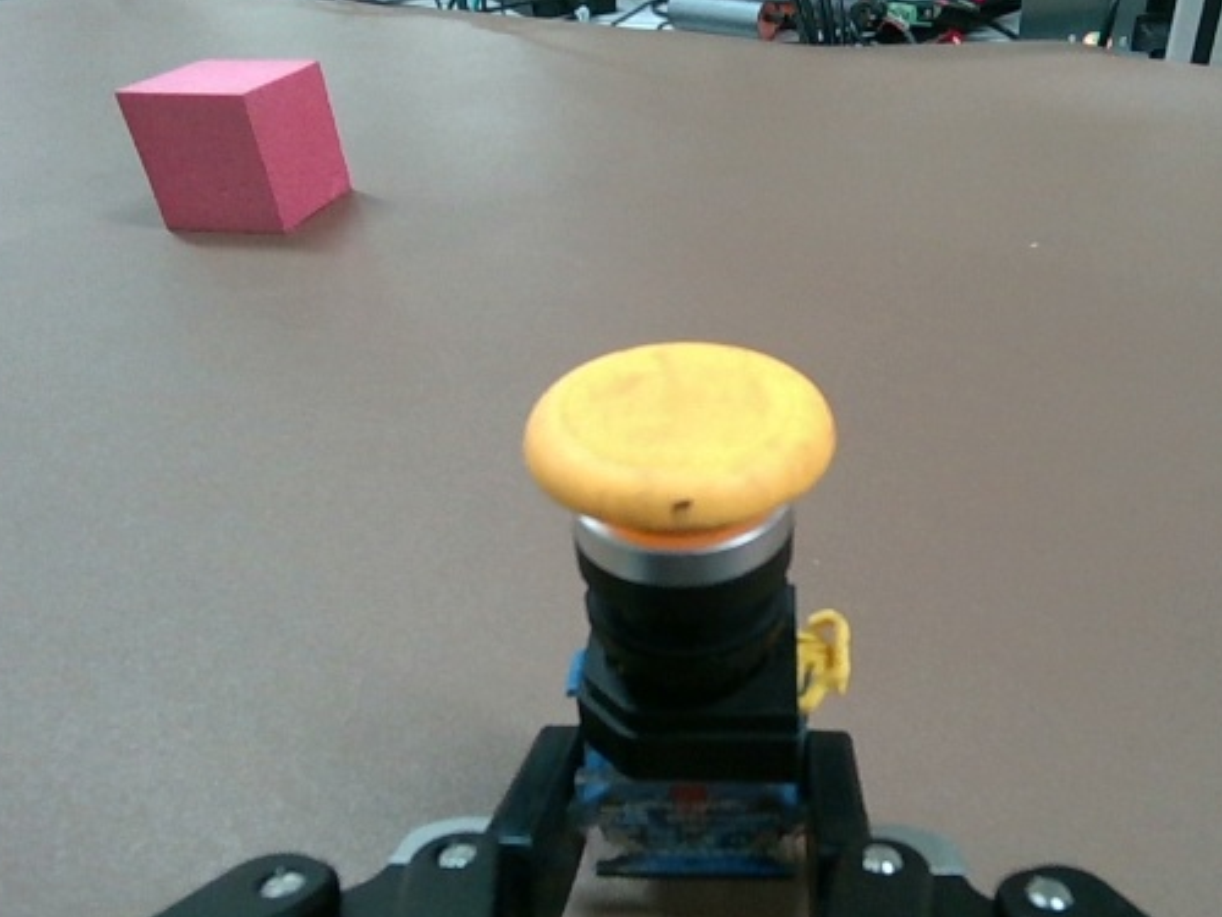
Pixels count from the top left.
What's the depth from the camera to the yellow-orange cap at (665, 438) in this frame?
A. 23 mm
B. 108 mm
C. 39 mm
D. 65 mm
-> B
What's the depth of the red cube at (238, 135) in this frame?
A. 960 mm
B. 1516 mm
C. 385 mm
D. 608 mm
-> C
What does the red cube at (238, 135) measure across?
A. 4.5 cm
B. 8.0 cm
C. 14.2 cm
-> B
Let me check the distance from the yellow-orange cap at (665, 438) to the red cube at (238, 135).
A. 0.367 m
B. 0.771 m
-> A
